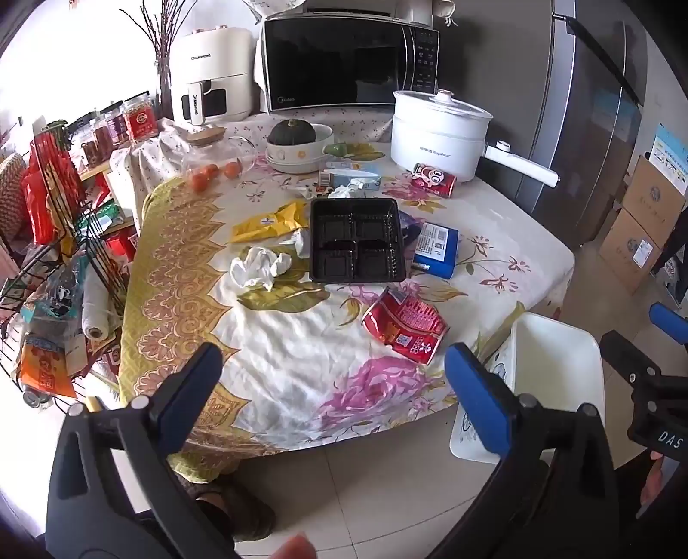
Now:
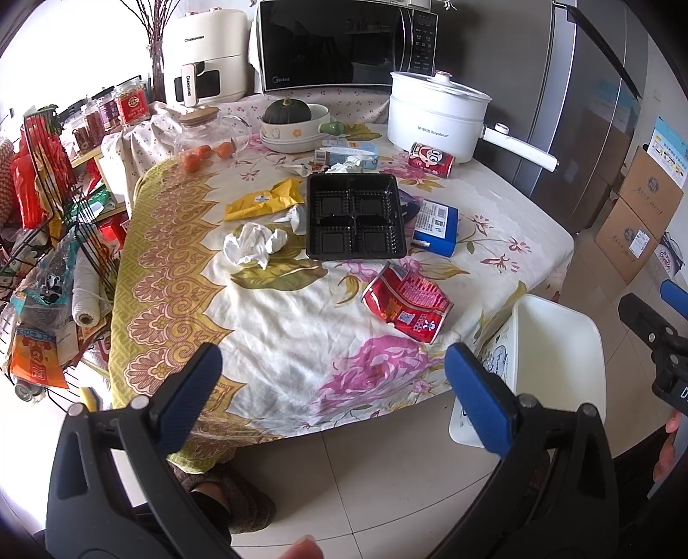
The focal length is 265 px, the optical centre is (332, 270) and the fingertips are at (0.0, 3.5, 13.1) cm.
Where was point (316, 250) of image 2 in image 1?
[318, 273]
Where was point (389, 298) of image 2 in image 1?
[388, 321]
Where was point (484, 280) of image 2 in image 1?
[482, 301]
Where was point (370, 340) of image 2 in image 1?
[369, 361]
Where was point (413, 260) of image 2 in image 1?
[412, 282]
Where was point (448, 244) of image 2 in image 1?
[447, 267]
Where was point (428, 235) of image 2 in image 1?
[427, 258]
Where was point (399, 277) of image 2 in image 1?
[397, 301]
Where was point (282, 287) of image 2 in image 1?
[286, 309]
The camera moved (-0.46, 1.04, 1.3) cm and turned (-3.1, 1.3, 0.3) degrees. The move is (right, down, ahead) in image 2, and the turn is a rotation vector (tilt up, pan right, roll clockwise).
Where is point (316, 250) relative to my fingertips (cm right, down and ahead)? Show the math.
In image 1: (318, 273)
Lens distortion: small
Corrected for the turn = (318, 273) rotated by (3.1, -1.3, -0.3) degrees = (312, 259)
Shift in y = 259 − 250 = 9 px, too small to triangulate
Depth by eye ≈ 31.1 cm
Right of the camera = (x − centre x) × depth ÷ focal length = (316 − 332) × 31.1 ÷ 265 = -1.9 cm
Down from the camera = (y − centre y) × depth ÷ focal length = (250 − 270) × 31.1 ÷ 265 = -2.3 cm
Offset = (right, down, depth) − fingertips = (-1.9, -2.3, 31.1) − (0.0, 3.5, 13.1) = (-1.9, -5.8, 18.0) cm
Is that point where the fingertips would close? no
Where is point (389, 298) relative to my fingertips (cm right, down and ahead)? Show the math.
In image 1: (388, 321)
Lens distortion: small
Corrected for the turn = (388, 321) rotated by (3.1, -1.3, -0.3) degrees = (382, 306)
Shift in y = 306 − 298 = 8 px, too small to triangulate
Depth by eye ≈ 24.7 cm
Right of the camera = (x − centre x) × depth ÷ focal length = (389 − 332) × 24.7 ÷ 265 = 5.3 cm
Down from the camera = (y − centre y) × depth ÷ focal length = (298 − 270) × 24.7 ÷ 265 = 2.6 cm
Offset = (right, down, depth) − fingertips = (5.3, 2.6, 24.7) − (0.0, 3.5, 13.1) = (5.3, -0.9, 11.6) cm
Is that point where the fingertips would close? no
